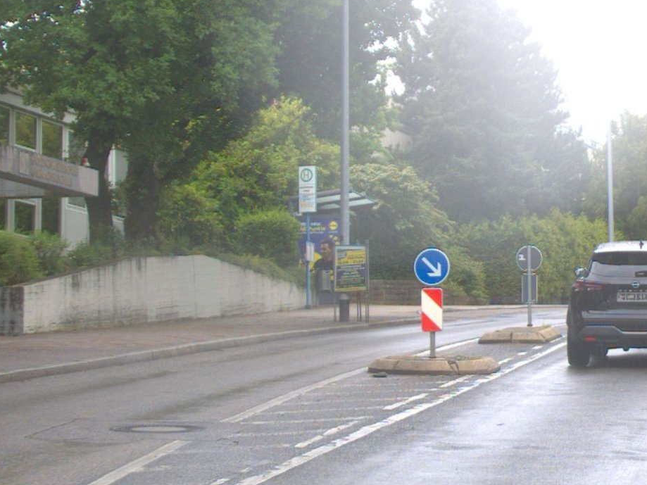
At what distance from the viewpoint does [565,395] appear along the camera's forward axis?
83.5 feet

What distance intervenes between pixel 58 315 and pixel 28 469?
23341mm

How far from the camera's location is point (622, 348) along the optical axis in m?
29.6

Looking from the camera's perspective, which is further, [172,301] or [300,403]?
[172,301]

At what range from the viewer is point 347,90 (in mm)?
54521

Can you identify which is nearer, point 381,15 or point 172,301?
point 172,301

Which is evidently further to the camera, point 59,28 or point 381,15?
point 381,15

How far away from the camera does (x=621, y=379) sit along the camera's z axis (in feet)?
92.7

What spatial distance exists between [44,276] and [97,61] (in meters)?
6.31

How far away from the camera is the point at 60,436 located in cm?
1867

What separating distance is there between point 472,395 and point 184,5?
61.8ft

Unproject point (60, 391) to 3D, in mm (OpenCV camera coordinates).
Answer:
(-2715, 1524, 25017)

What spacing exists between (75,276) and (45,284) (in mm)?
2131

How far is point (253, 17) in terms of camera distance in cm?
4309

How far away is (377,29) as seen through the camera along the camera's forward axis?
5148 cm

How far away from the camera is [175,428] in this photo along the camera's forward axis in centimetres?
1998

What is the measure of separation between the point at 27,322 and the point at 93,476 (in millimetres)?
23741

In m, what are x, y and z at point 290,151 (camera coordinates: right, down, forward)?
(-0.85, -2.31, 62.10)

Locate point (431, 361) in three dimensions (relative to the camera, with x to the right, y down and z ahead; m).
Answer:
(1.27, 1.40, 28.41)

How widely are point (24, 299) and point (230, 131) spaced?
39.3ft

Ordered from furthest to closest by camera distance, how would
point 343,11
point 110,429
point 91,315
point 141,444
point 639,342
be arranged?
1. point 343,11
2. point 91,315
3. point 639,342
4. point 110,429
5. point 141,444

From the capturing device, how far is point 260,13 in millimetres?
43042

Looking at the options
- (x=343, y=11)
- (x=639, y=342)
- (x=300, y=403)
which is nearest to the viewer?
(x=300, y=403)
